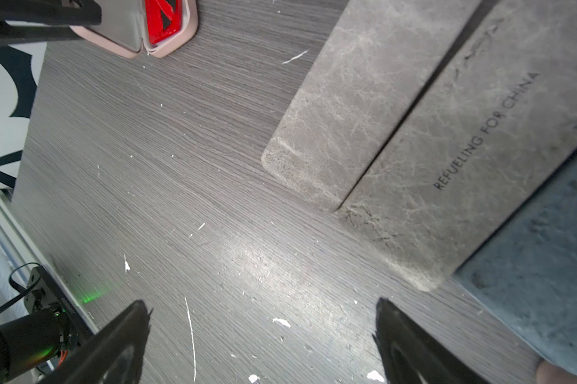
Measured sideways from the fingers, the position of the case at pixel <184, 39> is 90 millimeters left.
The remaining forward travel before the fingers are even with the case at pixel <184, 39> is 213 millimeters.
The gripper's vertical error to the case at pixel <184, 39>, expressed in its own frame, is 101 millimeters up.
